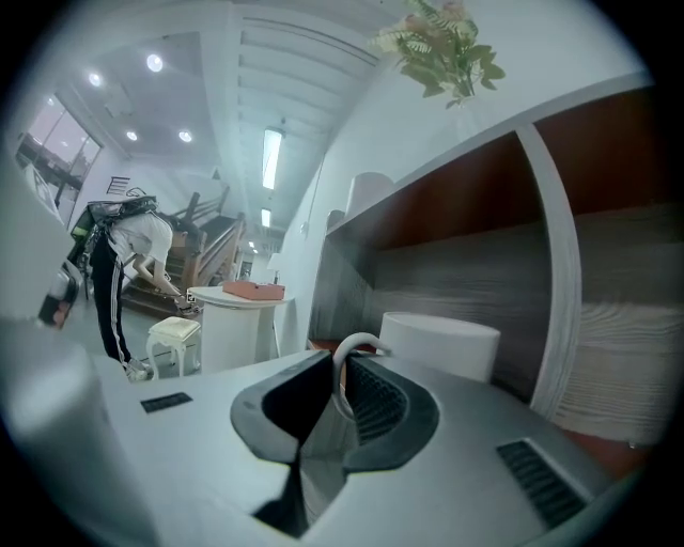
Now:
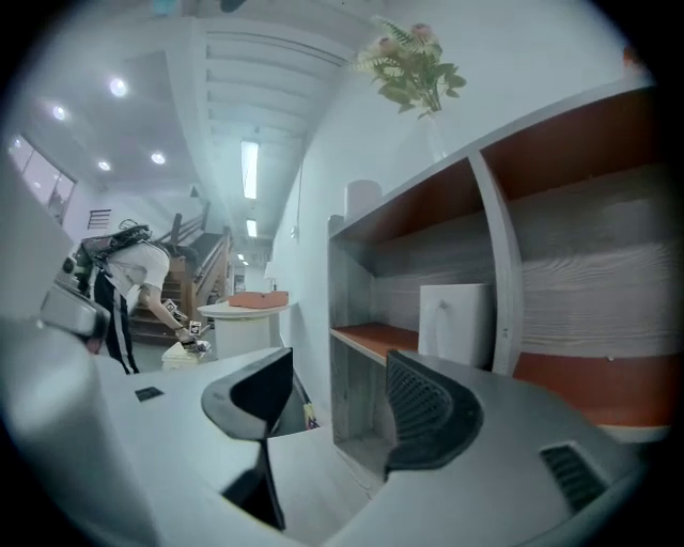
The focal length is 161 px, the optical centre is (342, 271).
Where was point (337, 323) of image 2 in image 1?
[318, 334]
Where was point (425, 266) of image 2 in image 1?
[433, 286]
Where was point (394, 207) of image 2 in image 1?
[402, 203]
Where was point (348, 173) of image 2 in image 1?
[364, 171]
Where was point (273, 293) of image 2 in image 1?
[269, 285]
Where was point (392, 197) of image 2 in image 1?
[399, 186]
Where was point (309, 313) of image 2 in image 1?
[302, 312]
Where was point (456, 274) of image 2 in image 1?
[471, 303]
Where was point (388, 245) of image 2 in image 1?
[393, 253]
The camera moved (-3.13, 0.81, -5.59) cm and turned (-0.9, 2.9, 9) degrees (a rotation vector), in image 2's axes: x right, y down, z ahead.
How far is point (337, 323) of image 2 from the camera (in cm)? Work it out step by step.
Same point in image 1: (318, 334)
Lens distortion: small
With the camera's turn undone = (318, 334) rotated by (0.9, -2.9, -9) degrees = (320, 335)
Shift in x = 320 - 337 = -17 px
Pixels from centre = 320 - 342 = -22 px
Depth = (focal length * move right - pixels from centre * move ahead) / shift = (161 * (-3.13) - (-22) * (-5.59)) / (-17) = (-503.93 - 122.98) / (-17) = -626.91 / (-17) = 36.9 cm
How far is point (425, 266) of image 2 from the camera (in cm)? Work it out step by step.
Same point in image 1: (433, 286)
Lens distortion: too large to triangulate
Depth by eye ~ 28.8 cm
